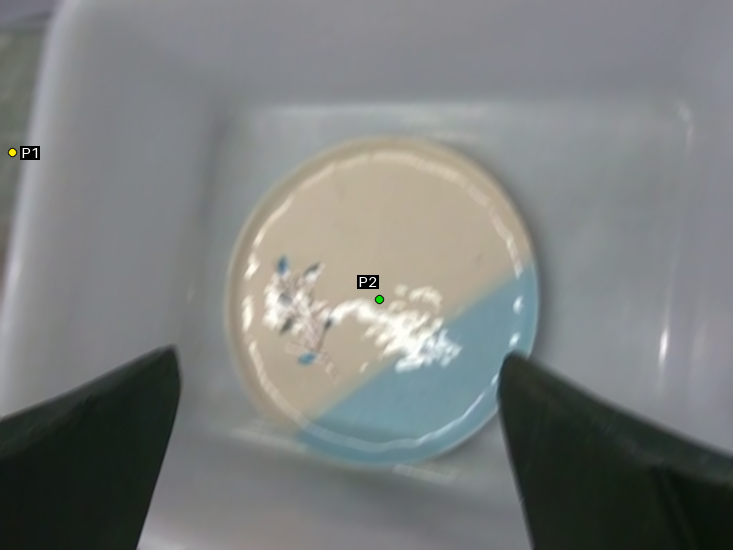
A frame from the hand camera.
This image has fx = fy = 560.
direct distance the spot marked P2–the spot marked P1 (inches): 15.5
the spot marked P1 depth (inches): 20.2
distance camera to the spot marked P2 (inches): 14.3
